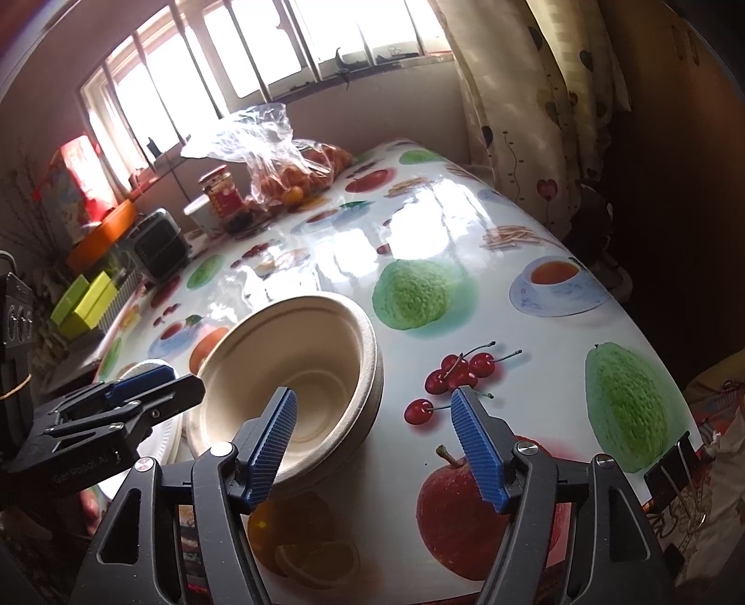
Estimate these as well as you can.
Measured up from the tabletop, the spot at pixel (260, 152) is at 114 mm.
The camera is 168 mm above the tabletop.
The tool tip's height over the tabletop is 54 mm.
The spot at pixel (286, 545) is 0 mm above the tabletop.
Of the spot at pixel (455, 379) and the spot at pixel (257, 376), the spot at pixel (257, 376) is higher.
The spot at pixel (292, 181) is 42 mm above the tabletop.
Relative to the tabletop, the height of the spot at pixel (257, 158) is 107 mm.
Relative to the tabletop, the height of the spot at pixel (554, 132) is 39 mm.
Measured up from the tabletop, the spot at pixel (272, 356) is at 29 mm.
